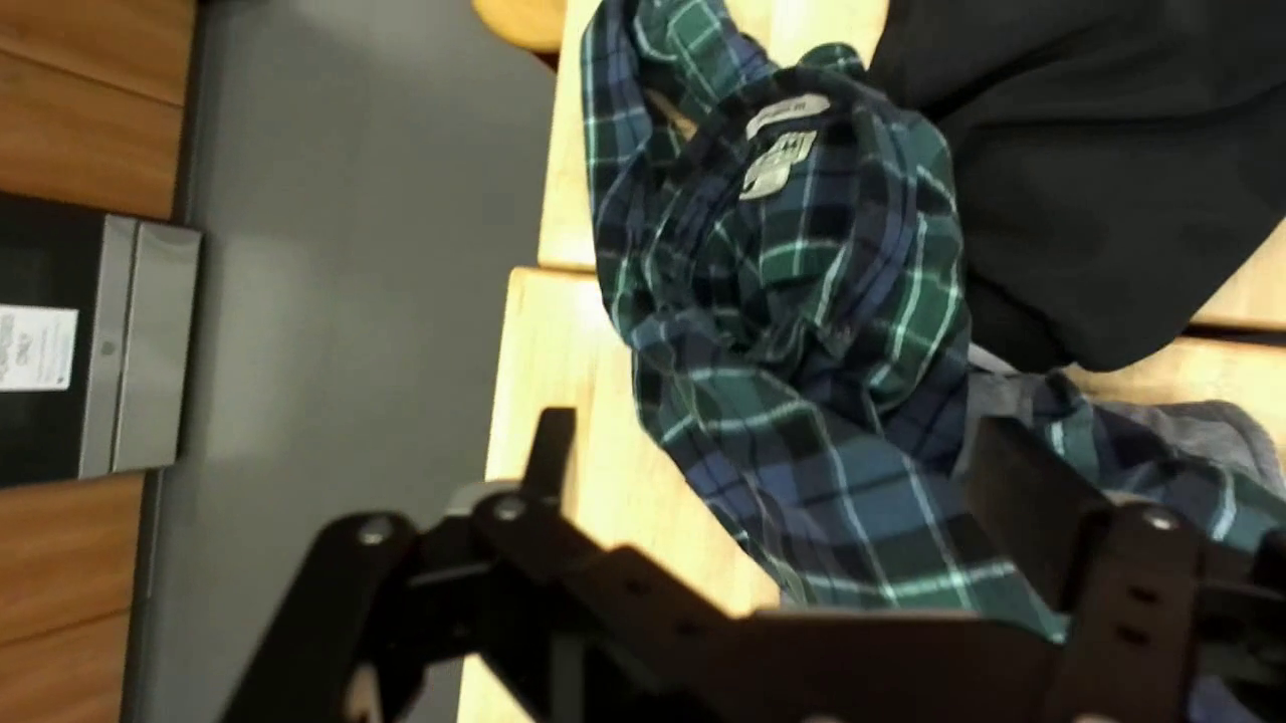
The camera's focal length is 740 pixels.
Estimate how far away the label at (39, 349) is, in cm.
208.8
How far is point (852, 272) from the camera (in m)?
0.349
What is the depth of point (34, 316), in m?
2.058
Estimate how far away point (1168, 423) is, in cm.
37.7
